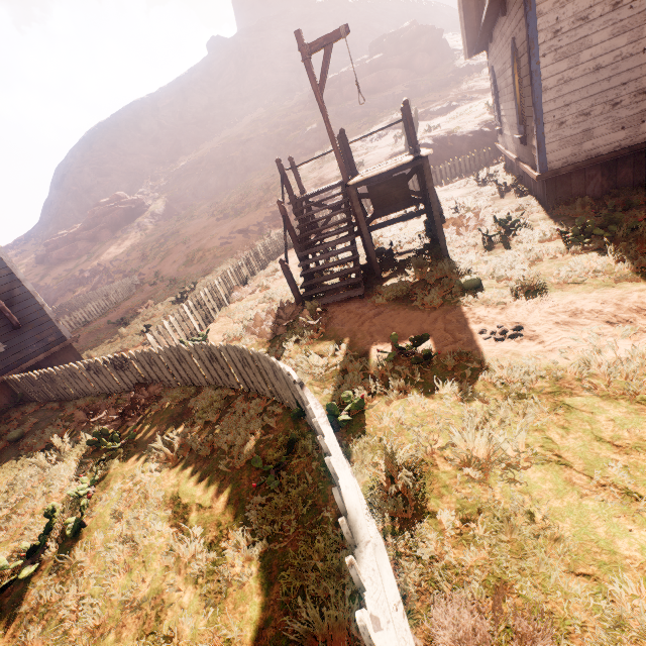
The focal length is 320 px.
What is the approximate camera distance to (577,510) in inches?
96.6

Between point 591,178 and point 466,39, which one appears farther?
point 466,39

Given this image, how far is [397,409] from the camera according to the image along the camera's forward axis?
4.06 metres

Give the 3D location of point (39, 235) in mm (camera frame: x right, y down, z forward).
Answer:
(-46102, -14217, 52594)

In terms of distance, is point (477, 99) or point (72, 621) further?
point (477, 99)

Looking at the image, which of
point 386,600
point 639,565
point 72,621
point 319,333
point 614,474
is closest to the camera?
point 386,600

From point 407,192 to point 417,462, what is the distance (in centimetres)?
708

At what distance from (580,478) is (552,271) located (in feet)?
13.6

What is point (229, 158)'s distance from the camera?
4444 cm

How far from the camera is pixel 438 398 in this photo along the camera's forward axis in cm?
398

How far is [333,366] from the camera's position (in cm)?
542

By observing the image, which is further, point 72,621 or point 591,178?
point 591,178

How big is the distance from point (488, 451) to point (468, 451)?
212 mm

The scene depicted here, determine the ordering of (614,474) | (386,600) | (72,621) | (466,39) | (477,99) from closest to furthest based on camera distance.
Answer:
(386,600), (614,474), (72,621), (466,39), (477,99)

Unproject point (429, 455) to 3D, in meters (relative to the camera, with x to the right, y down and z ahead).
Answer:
(1.10, 1.37, 3.34)

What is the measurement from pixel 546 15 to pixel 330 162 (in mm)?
23761

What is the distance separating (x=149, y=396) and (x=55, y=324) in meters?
7.05

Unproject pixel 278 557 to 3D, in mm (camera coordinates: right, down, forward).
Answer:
(-414, 2161, 2975)

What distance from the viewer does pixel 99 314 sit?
20.8 meters

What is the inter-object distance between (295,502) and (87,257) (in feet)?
155

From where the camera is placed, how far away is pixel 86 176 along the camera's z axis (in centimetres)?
5450

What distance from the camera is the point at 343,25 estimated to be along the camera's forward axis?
21.7ft

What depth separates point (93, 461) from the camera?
18.5ft
